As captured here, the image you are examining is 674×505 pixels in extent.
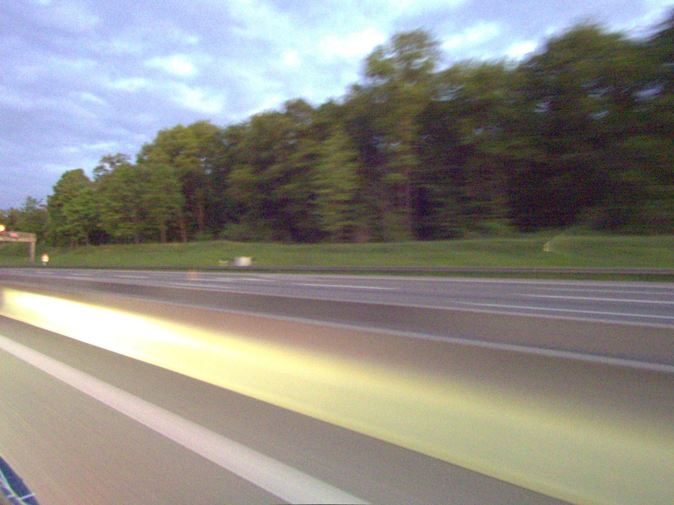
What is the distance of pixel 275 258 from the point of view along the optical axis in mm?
46215

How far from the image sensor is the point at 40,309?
944 centimetres

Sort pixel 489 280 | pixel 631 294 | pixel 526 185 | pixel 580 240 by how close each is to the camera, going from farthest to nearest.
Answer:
pixel 526 185 > pixel 580 240 > pixel 489 280 > pixel 631 294

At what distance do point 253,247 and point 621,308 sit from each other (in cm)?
4440

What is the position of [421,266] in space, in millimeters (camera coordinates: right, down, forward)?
(6543, 1067, 32970)

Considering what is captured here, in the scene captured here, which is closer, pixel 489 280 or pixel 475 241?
pixel 489 280

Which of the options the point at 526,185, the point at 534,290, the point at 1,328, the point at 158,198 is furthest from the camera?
the point at 158,198

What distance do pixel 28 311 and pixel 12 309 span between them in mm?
1246

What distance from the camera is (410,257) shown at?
35.6 metres

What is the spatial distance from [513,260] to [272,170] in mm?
31440

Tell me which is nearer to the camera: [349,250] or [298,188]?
[349,250]

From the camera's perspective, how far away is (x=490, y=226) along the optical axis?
40582 millimetres

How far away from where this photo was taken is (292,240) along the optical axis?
57.5 metres

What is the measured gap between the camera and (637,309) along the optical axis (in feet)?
37.5

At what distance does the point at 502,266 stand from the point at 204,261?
36697 millimetres

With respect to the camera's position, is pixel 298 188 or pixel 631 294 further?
pixel 298 188

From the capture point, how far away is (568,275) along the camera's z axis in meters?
24.9

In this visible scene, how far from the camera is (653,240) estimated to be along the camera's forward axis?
2765cm

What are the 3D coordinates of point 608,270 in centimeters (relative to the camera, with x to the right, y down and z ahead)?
(1494, 98, 2364)

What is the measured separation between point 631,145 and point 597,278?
14575 mm

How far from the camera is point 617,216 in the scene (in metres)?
36.2

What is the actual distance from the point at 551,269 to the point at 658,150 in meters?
19.0

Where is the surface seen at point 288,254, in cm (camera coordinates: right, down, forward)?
(-545, 23, 4673)
